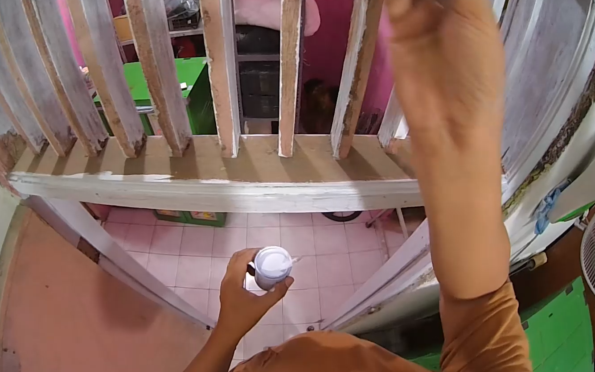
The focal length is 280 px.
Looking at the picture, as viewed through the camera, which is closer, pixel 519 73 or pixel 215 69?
pixel 215 69

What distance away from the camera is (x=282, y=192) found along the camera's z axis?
305mm

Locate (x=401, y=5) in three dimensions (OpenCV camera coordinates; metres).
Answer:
(0.065, -0.103, 0.128)

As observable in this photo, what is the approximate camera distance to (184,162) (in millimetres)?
312

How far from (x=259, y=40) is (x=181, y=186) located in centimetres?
120.1

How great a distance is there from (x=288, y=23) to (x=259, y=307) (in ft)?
1.203

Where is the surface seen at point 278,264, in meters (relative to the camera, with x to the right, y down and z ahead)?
(-0.027, 0.121, 0.411)

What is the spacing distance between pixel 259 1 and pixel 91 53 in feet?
4.069

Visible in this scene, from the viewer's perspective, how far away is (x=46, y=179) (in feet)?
0.897

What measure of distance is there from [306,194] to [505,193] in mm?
334

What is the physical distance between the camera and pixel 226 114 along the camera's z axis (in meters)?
0.267

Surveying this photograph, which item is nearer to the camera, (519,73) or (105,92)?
(105,92)

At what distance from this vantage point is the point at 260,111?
1.689m

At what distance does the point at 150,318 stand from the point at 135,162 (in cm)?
76.6

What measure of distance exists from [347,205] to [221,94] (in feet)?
0.626

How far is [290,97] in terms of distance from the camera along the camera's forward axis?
25.7cm

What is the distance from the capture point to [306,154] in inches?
13.08

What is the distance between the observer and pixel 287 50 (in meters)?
0.218

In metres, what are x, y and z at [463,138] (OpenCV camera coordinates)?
(0.091, -0.023, 0.127)

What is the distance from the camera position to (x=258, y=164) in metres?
0.318
